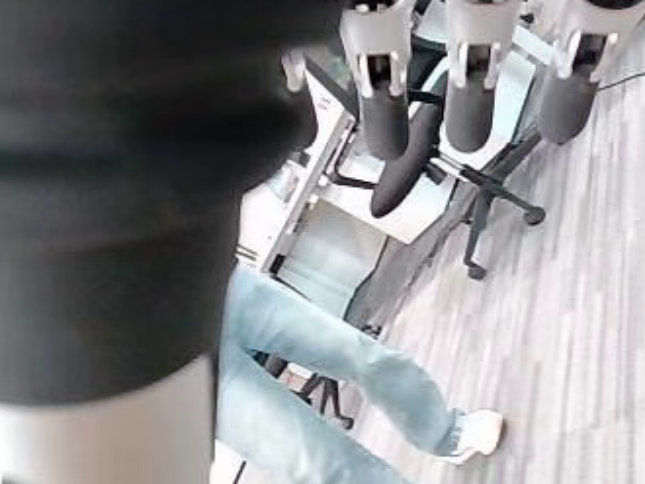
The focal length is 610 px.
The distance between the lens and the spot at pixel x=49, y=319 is 7 cm.
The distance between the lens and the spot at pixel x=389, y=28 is 15 cm.
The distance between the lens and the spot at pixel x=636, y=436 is 124 cm.
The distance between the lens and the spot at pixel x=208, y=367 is 9 cm.
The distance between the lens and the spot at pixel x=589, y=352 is 160 cm.
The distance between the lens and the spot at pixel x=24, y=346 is 7 cm.
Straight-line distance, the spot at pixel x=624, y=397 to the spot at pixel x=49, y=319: 152 cm.
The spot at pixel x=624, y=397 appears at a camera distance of 136 cm.
